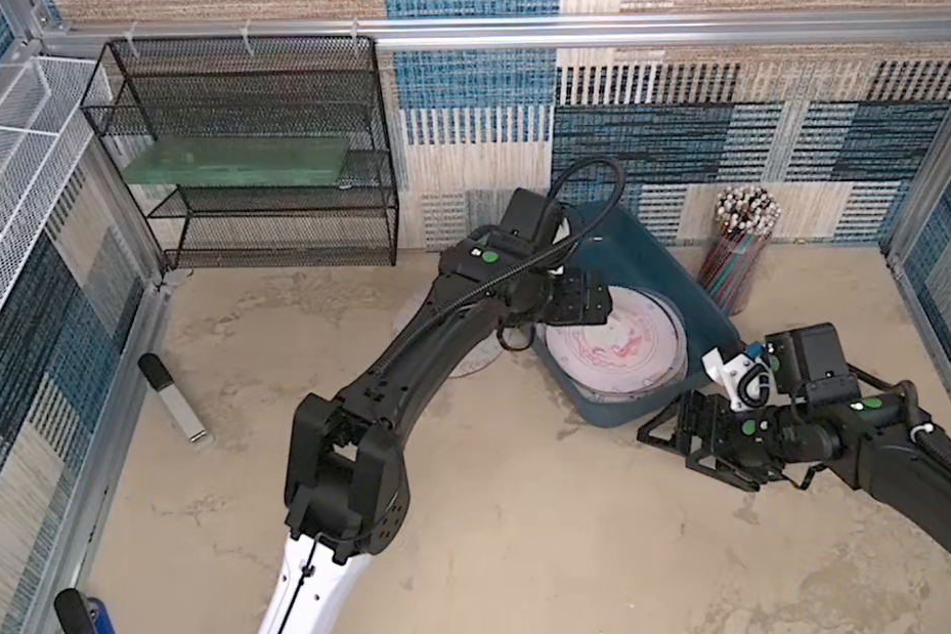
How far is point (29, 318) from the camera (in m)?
0.95
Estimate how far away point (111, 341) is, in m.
1.15
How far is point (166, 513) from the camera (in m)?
0.96
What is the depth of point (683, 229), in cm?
125.2
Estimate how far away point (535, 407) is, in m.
1.06
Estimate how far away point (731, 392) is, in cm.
80.2
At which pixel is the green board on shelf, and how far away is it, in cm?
(174, 162), 99.7 cm
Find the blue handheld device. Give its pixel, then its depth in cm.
(85, 619), 83.7 cm
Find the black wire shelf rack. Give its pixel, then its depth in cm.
(217, 140), 110.2 cm
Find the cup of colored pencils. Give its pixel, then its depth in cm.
(746, 214), 102.4 cm
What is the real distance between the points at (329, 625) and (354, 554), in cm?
8.5
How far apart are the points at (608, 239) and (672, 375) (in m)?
0.28
